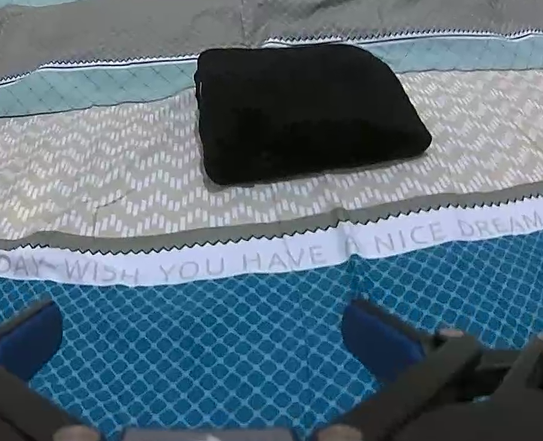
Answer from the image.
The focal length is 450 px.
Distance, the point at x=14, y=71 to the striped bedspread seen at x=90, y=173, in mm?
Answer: About 322 millimeters apart.
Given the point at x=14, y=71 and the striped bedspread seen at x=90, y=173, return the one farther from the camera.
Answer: The more distant is the point at x=14, y=71.
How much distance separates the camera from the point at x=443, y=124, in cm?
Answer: Depth: 50.0 centimeters.
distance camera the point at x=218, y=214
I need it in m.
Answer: Somewhere near 0.409 meters.
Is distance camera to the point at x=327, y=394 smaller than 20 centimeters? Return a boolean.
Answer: false
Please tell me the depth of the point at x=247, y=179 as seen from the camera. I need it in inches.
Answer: Close to 17.2 inches.
